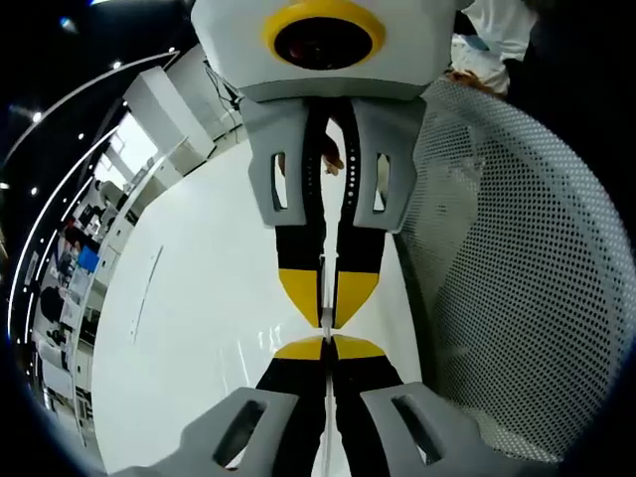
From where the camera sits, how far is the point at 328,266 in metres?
0.25

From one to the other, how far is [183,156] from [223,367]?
4.44 m

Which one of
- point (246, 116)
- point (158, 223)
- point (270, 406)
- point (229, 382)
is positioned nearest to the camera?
point (270, 406)

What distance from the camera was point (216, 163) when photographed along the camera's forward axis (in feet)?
2.31

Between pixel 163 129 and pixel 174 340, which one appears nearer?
pixel 174 340

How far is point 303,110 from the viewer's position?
79mm

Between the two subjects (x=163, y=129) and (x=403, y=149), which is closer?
(x=403, y=149)

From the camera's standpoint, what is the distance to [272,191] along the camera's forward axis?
0.10 meters

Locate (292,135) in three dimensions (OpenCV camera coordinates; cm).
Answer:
(-1.4, -4.6, 8.5)

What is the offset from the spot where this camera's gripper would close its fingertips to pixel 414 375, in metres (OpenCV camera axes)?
(0.084, 0.071, 0.025)

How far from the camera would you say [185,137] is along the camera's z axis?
304.1cm

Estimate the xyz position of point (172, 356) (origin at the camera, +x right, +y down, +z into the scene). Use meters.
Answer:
(-0.262, 0.200, 0.250)

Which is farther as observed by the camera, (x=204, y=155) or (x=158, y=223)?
(x=204, y=155)

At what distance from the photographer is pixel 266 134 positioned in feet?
0.28

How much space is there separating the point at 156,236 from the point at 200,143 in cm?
409.5

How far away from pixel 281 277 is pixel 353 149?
0.08 meters

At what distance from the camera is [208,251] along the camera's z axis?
36.9 cm

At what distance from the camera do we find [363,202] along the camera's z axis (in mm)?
97

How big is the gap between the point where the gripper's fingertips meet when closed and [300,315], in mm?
113

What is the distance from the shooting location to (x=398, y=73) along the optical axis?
50 millimetres

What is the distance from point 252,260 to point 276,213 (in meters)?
0.23

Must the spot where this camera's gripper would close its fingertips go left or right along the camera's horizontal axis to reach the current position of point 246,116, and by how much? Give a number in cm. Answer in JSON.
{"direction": "left", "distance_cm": 3.3}

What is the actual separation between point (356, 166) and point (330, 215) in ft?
0.69

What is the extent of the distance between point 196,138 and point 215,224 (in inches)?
172.29

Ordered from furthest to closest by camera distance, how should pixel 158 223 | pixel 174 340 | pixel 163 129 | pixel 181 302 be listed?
pixel 163 129
pixel 158 223
pixel 181 302
pixel 174 340

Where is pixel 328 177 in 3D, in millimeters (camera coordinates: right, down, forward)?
(7, -110, 359)

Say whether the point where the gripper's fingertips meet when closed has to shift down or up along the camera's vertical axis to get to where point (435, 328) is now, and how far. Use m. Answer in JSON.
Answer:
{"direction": "down", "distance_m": 0.037}
